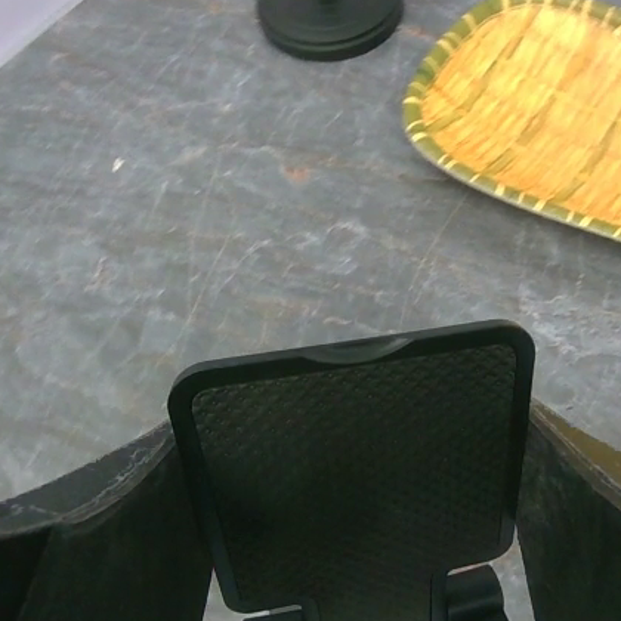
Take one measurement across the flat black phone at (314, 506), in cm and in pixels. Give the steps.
Real size: about 6.8 cm
Edge pixels: (199, 523), (521, 477)
Apparent size = sqrt((521 - 199)^2 + (523 - 477)^2) = 325 px
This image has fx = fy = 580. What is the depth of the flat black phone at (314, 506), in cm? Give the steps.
Depth = focal length * real size / apparent size = 580 * 6.8 / 325 = 12.1 cm
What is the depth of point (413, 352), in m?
0.11
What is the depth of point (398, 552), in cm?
12.6
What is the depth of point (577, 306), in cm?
33.1
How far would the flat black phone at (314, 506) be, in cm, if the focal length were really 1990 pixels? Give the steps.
Depth = focal length * real size / apparent size = 1990 * 6.8 / 325 = 41.6 cm
